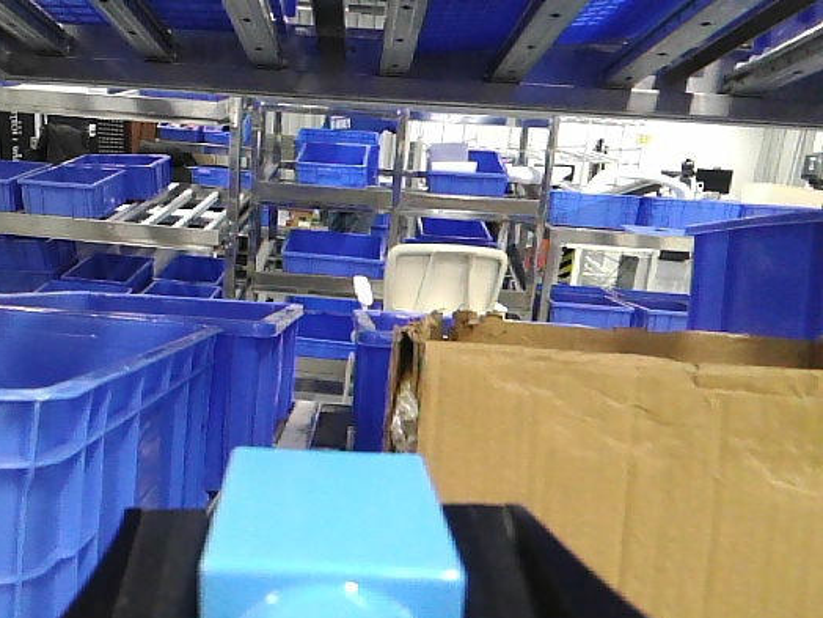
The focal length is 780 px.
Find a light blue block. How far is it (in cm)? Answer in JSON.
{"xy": [332, 585], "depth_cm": 8.5}
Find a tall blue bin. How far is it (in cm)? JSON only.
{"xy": [252, 370], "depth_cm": 75.7}
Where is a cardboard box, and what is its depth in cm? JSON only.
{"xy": [663, 452], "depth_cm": 39.9}
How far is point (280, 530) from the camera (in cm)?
9.1
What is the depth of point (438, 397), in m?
0.416
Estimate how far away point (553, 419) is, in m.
0.408
